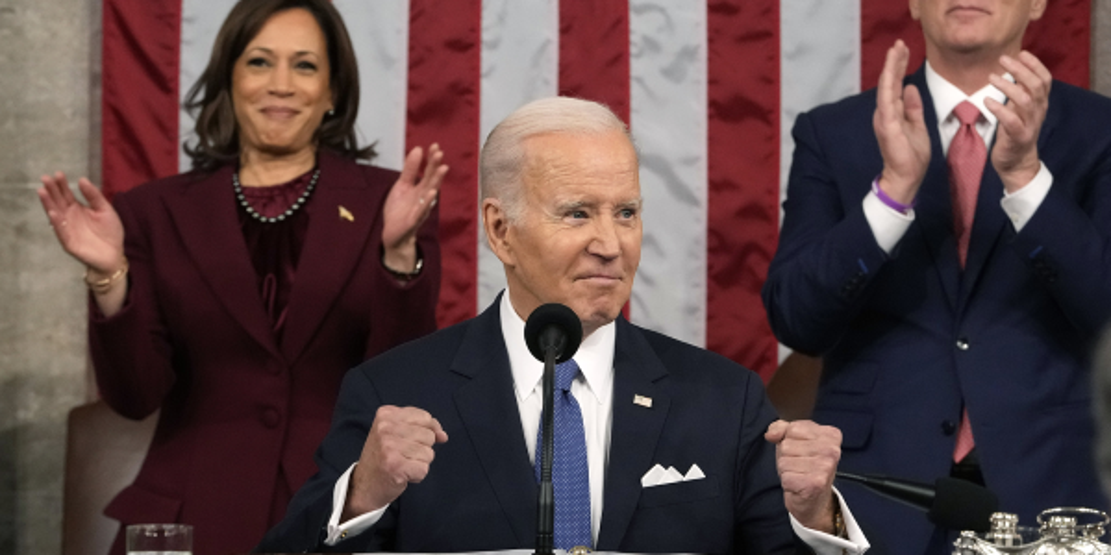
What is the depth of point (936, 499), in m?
8.77
